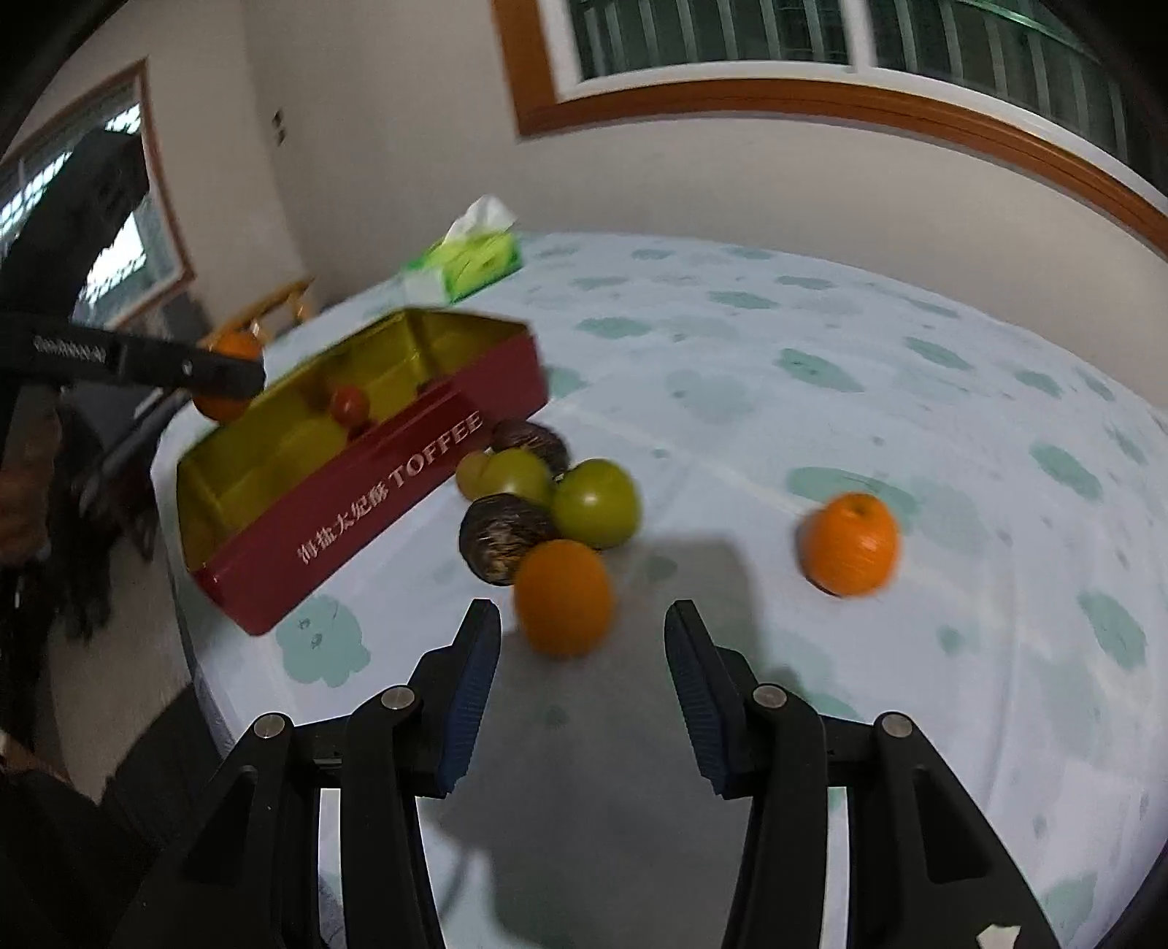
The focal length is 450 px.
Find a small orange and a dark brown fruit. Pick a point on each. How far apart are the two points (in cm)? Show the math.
Small orange: at (849, 545), depth ≈ 13.7 cm
Dark brown fruit: at (501, 528), depth ≈ 16.3 cm
Difference in the image plane ≈ 12.4 cm
Depth difference = 16.3 − 13.7 = 2.6 cm
Straight-line distance = √(difference in the image plane² + depth difference²) = √(12.4² + 2.6²) = 12.7 cm
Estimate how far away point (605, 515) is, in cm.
17.3
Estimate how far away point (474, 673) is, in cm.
8.5
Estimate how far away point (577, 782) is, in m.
0.122
